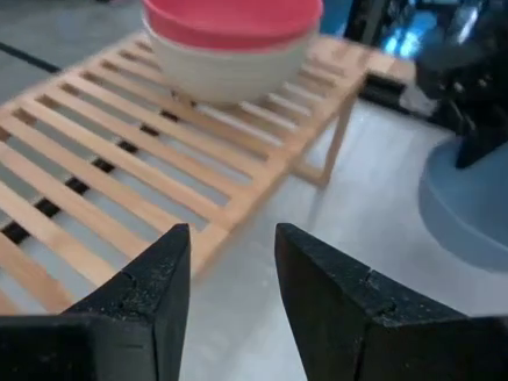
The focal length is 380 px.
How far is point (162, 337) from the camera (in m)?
0.064
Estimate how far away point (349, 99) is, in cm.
38.4
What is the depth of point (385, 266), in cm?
44.1
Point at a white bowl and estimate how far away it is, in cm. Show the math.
Pixel: (222, 78)
Opposite edges: (159, 60), (298, 70)
Size in pixels = sqrt((298 - 159)**2 + (70 - 60)**2) = 139 px
Physical size ~ 12.0 cm
Depth = focal length * physical size / size in pixels = 380 * 12.0 / 139 = 32.8 cm
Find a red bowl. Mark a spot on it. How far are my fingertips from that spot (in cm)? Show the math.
Where the fingertips would meet: pixel (233, 241), depth ~ 11.0 cm
Red bowl: pixel (220, 7), depth ~ 37.5 cm
Ahead = object depth - fingertip depth = 37.5 - 11.0 = 26.5 cm
Right of the fingertips ~ 1.2 cm
Down from the fingertips ~ -18.7 cm
Distance = sqrt(ahead**2 + right**2 + down**2) = sqrt(26.5**2 + 1.2**2 + (-18.7)**2) = 32.5 cm
